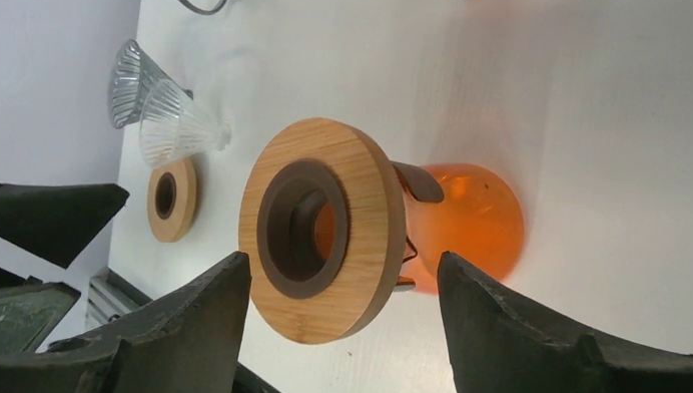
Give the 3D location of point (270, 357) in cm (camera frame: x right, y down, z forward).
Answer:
(-7.5, 15.9, 42.2)

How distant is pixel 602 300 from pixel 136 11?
2.879 ft

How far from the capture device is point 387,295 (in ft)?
0.55

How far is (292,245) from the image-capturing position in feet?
0.69

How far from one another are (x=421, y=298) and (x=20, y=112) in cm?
73.4

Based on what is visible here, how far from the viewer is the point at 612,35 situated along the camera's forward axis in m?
0.24

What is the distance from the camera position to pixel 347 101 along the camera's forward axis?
37.9 centimetres

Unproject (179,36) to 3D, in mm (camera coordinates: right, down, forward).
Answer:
(-240, -230, 628)

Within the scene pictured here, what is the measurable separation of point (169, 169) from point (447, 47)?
39.4 centimetres

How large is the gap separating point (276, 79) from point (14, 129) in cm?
52.7

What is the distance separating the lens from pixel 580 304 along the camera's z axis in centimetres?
23.6

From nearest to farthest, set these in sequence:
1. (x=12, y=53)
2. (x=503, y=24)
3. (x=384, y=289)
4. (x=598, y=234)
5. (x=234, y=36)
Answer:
1. (x=384, y=289)
2. (x=598, y=234)
3. (x=503, y=24)
4. (x=234, y=36)
5. (x=12, y=53)

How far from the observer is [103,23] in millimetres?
772

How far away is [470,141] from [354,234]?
6.20 inches

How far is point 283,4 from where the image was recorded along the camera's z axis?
45.7cm

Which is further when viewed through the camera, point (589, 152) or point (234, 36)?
point (234, 36)

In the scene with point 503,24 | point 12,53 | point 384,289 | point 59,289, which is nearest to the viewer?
point 384,289

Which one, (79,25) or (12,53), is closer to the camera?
(12,53)

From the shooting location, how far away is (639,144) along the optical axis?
224mm

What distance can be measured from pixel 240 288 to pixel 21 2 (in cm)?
80.8

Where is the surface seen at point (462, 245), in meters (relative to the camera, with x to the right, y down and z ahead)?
(0.075, 0.031, 0.278)

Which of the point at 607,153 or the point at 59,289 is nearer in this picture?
the point at 59,289

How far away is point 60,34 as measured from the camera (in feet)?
2.39
